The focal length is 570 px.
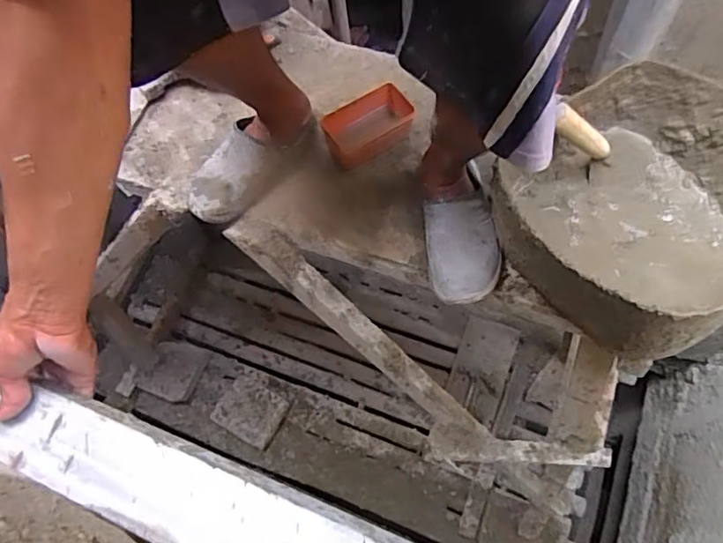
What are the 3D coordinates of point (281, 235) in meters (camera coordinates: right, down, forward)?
(-0.124, -0.056, 0.890)

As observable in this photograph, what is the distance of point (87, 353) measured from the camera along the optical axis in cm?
49.3

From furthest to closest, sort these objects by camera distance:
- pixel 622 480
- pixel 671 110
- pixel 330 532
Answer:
pixel 622 480 > pixel 671 110 > pixel 330 532

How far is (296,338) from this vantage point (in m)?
2.252

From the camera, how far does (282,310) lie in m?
2.304

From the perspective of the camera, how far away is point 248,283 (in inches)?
93.42

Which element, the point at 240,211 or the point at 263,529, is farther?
the point at 240,211

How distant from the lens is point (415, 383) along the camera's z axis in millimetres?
1105

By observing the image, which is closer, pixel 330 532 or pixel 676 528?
pixel 330 532

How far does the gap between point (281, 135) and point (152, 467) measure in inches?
22.66

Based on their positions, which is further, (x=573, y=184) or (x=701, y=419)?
(x=701, y=419)

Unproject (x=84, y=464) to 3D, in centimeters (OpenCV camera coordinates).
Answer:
(-23.7, 16.5, 48.8)

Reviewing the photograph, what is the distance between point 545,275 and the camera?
69.9 cm

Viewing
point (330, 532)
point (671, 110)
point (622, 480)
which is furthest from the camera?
point (622, 480)

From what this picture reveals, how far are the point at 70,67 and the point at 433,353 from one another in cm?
190.8

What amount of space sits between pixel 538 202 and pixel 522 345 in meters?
1.417

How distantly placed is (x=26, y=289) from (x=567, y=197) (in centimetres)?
66.3

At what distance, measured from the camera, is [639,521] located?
2157 millimetres

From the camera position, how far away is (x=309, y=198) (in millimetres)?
910

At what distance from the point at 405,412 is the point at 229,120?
1425 mm

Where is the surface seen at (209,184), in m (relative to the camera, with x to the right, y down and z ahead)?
(-0.231, -0.132, 0.867)

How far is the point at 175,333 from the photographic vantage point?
224.2 centimetres

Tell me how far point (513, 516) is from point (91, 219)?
6.090 ft
